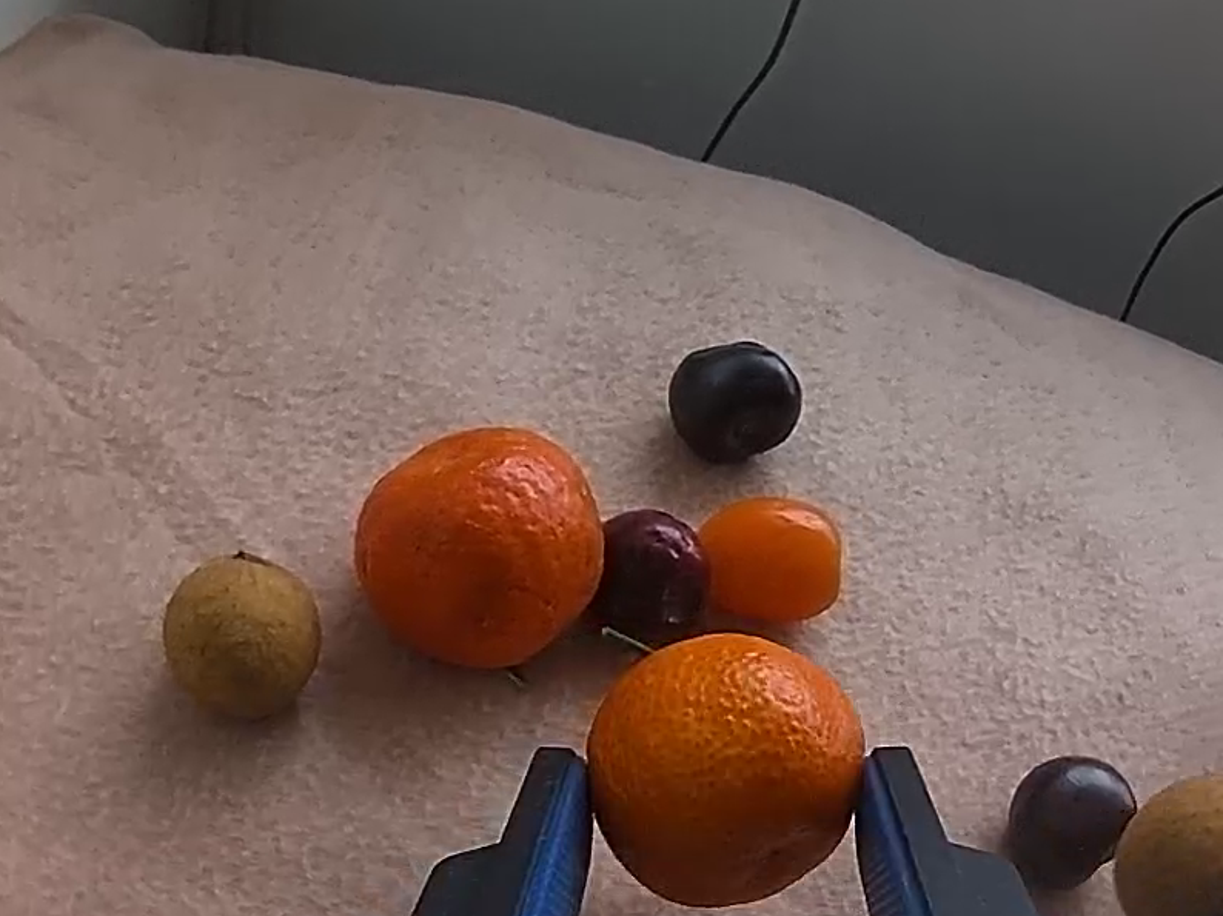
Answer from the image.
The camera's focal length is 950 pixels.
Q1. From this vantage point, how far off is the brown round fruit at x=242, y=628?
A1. 12.3 centimeters

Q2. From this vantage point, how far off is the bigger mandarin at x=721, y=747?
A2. 11.2 centimeters

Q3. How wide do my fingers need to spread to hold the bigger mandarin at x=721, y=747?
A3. 3.5 centimeters

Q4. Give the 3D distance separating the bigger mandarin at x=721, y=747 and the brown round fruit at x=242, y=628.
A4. 7.0 centimeters

